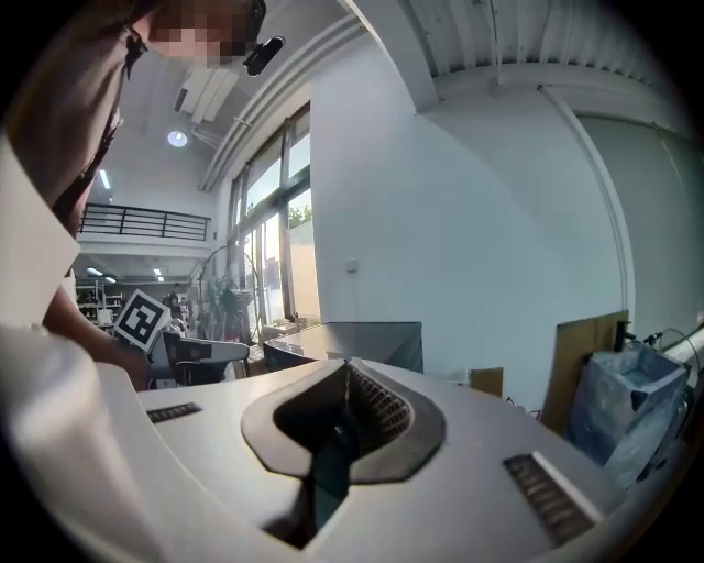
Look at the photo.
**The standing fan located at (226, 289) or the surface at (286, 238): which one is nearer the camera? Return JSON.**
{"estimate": "standing fan located at (226, 289)"}

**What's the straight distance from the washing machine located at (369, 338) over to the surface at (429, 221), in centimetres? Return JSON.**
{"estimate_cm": 81.6}

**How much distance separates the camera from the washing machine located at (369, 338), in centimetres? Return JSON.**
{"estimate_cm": 66.5}

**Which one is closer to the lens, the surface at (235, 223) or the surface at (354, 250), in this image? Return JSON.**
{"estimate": "surface at (354, 250)"}

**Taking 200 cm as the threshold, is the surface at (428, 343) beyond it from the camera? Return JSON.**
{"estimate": false}

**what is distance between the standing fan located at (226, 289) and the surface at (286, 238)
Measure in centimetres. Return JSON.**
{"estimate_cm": 143.0}

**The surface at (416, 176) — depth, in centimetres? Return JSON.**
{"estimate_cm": 101.5}

